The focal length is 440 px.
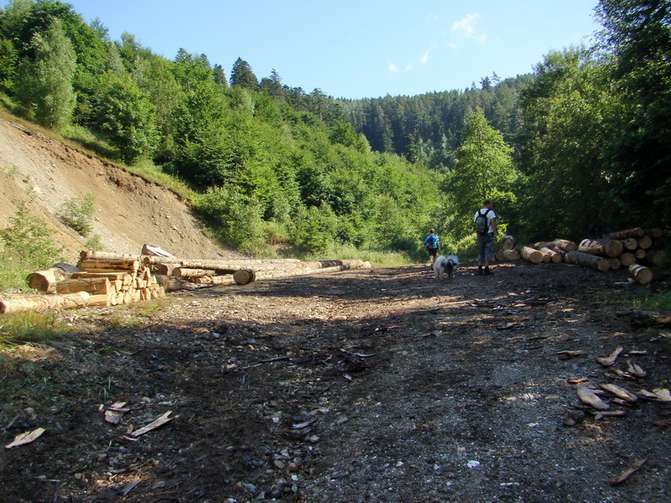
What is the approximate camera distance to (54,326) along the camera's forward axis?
554cm

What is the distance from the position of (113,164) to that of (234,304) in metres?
21.6

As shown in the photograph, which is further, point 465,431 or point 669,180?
point 669,180

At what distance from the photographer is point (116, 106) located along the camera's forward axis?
2734cm

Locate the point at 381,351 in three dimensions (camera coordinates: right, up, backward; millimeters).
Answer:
(603, -1318, -5746)

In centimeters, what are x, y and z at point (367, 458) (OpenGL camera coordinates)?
(23, -149, -314)

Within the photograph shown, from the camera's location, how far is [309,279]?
15.0 metres

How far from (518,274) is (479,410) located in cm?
948

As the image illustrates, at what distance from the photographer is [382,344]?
6.08 m

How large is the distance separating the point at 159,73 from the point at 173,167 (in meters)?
24.9

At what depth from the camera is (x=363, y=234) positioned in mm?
38126

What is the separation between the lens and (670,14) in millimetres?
10847

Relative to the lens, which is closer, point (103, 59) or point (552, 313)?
point (552, 313)

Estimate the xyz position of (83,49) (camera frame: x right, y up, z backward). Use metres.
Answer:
(-28.71, 22.99, -50.24)

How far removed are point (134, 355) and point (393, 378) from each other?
3.05 metres

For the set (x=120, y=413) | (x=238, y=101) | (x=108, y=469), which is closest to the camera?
(x=108, y=469)

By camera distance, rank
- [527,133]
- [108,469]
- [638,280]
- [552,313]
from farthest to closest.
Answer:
[527,133], [638,280], [552,313], [108,469]

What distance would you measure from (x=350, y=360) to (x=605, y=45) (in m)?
14.1

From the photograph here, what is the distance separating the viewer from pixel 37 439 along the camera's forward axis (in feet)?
10.8

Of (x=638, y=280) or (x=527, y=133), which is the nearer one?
(x=638, y=280)

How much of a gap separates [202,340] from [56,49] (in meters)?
34.3

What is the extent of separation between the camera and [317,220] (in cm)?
3449

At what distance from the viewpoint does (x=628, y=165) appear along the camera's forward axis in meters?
9.45
